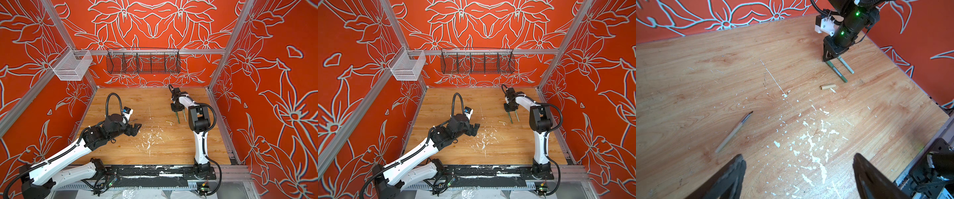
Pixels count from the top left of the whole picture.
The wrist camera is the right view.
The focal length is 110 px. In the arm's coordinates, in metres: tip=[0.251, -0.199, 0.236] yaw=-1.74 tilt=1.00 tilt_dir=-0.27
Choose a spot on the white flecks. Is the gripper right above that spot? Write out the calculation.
White flecks: at (810, 143)
Going straight down, the gripper lands at: (783, 162)
Error right in the image ~ 0.072 m
Error up in the image ~ 0.045 m
Image right, in the arm's axes = (cos(yaw), sin(yaw)) = (cos(-1.74), sin(-1.74)) = (-0.168, -0.986)
Image up, in the arm's axes = (-sin(yaw), cos(yaw)) = (0.986, -0.168)
Move = error right * image right + error up * image up = 0.072 * (-0.168, -0.986) + 0.045 * (0.986, -0.168) = (0.032, -0.079) m
Target = tip + move = (0.251, -0.199) + (0.032, -0.079) = (0.283, -0.278) m
Distance to move = sqrt(0.032**2 + (-0.079)**2) = 0.085 m
Lined up (within 0.02 m)? 0.085 >= 0.02, so no
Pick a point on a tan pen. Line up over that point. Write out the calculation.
Tan pen: at (733, 131)
Going straight down, the gripper lands at: (783, 162)
Error right in the image ~ -0.132 m
Error up in the image ~ 0.065 m
Image right, in the arm's axes = (cos(yaw), sin(yaw)) = (cos(-1.74), sin(-1.74)) = (-0.168, -0.986)
Image up, in the arm's axes = (-sin(yaw), cos(yaw)) = (0.986, -0.168)
Move = error right * image right + error up * image up = -0.132 * (-0.168, -0.986) + 0.065 * (0.986, -0.168) = (0.086, 0.119) m
Target = tip + move = (0.251, -0.199) + (0.086, 0.119) = (0.337, -0.080) m
Distance to move = sqrt(0.086**2 + 0.119**2) = 0.147 m
Lined up already (within 0.02 m)? 0.147 >= 0.02, so no
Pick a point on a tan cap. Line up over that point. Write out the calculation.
Tan cap: at (827, 86)
Going straight down, the gripper lands at: (783, 162)
Error right in the image ~ 0.143 m
Error up in the image ~ 0.224 m
Image right, in the arm's axes = (cos(yaw), sin(yaw)) = (cos(-1.74), sin(-1.74)) = (-0.168, -0.986)
Image up, in the arm's axes = (-sin(yaw), cos(yaw)) = (0.986, -0.168)
Move = error right * image right + error up * image up = 0.143 * (-0.168, -0.986) + 0.224 * (0.986, -0.168) = (0.197, -0.179) m
Target = tip + move = (0.251, -0.199) + (0.197, -0.179) = (0.448, -0.378) m
Distance to move = sqrt(0.197**2 + (-0.179)**2) = 0.266 m
Lined up already (within 0.02 m)? 0.266 >= 0.02, so no
